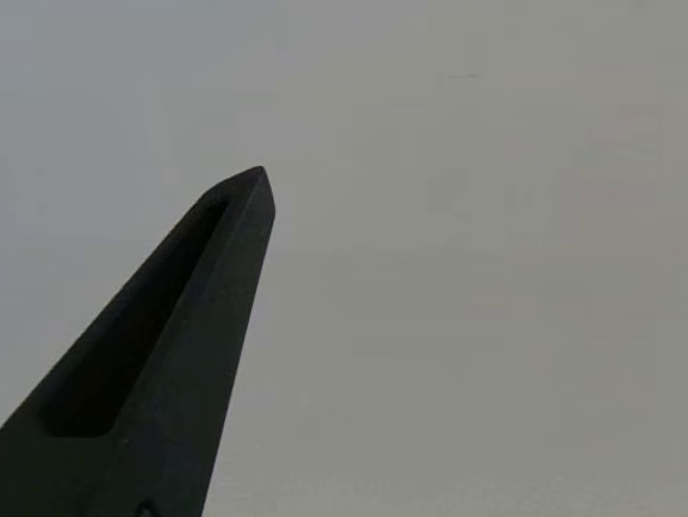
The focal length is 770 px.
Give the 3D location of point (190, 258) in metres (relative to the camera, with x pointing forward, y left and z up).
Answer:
(0.104, 0.019, 0.000)

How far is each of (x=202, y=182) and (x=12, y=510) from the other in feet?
0.715

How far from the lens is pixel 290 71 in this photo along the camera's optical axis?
0.333 meters

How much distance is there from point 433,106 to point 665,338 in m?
0.138

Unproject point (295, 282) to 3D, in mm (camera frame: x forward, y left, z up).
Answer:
(245, 14, -7)

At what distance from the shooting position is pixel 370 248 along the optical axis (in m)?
0.251

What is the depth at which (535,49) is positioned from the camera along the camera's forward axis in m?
0.328

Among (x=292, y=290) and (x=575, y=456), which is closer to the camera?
(x=575, y=456)

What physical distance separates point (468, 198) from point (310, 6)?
0.520 ft

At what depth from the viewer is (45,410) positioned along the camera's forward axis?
0.084 m

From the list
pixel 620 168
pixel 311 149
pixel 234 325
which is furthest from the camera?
pixel 311 149

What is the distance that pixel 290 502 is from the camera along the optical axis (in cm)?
19.4

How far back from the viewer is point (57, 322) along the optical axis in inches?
9.67

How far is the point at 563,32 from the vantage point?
0.337 meters

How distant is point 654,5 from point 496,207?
0.168m

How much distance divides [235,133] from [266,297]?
0.088 m

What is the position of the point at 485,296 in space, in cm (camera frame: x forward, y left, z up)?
(23.1, -4.3, -1.2)

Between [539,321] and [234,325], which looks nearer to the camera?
[234,325]

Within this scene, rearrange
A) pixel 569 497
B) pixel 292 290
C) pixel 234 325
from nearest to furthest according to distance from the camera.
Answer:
pixel 234 325 → pixel 569 497 → pixel 292 290

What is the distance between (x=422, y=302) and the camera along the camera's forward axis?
0.233 m

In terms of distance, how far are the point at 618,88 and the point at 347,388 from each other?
6.87 inches

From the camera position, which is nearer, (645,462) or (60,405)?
(60,405)

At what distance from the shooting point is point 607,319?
0.716 ft
